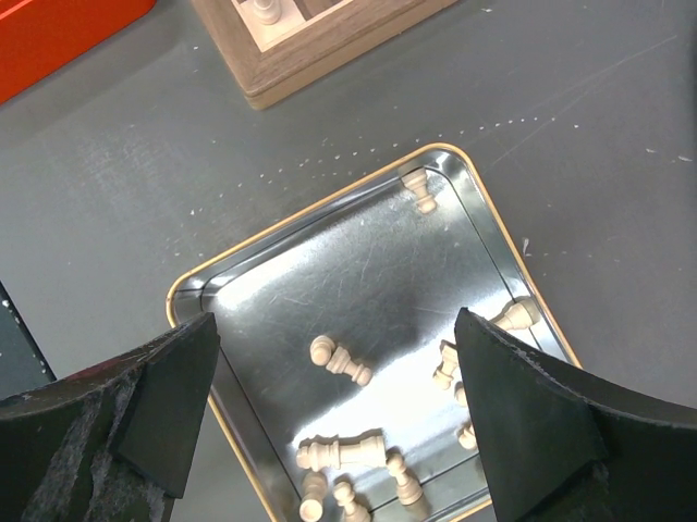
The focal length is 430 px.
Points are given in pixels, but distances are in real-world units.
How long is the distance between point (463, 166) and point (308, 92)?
0.390ft

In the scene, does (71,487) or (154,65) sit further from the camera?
(154,65)

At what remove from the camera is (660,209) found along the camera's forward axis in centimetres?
28.1

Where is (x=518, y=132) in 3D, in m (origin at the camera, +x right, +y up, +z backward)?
(0.114, 0.088, -0.283)

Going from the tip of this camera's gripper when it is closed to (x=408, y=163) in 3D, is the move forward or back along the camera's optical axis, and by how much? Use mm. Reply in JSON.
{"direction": "forward", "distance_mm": 87}

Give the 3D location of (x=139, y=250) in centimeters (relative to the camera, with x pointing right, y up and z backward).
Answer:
(-13.8, 0.9, -28.2)

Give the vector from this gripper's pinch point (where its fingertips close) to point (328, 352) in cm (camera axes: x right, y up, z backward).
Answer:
(-0.8, -3.2, -10.2)

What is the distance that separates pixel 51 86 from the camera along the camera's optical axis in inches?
11.25

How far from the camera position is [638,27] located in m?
0.285

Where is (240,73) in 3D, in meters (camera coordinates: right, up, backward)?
(-0.066, 0.118, -0.261)

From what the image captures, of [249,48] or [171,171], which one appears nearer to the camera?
[249,48]

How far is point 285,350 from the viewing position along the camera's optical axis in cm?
27.5

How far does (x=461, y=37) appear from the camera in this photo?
28.5cm

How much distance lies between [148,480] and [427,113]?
0.260m

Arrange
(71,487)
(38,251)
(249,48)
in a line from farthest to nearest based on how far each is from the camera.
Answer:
(38,251)
(249,48)
(71,487)

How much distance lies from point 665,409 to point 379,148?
237 millimetres

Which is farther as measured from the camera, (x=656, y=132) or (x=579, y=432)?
(x=656, y=132)

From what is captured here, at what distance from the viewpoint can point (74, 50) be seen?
0.916ft

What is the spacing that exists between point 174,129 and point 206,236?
2.96 inches

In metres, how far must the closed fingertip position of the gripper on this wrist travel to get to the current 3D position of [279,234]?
0.115

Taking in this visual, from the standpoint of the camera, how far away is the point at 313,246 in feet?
0.910

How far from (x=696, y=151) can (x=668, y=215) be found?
0.155 ft

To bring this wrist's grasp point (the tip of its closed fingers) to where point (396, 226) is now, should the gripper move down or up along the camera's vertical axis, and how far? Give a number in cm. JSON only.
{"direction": "up", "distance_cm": 4.5}

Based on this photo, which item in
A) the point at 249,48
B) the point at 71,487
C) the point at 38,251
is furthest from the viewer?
the point at 38,251

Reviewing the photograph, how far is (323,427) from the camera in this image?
0.274 meters

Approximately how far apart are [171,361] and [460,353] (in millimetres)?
92

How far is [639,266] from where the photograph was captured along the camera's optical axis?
28.0cm
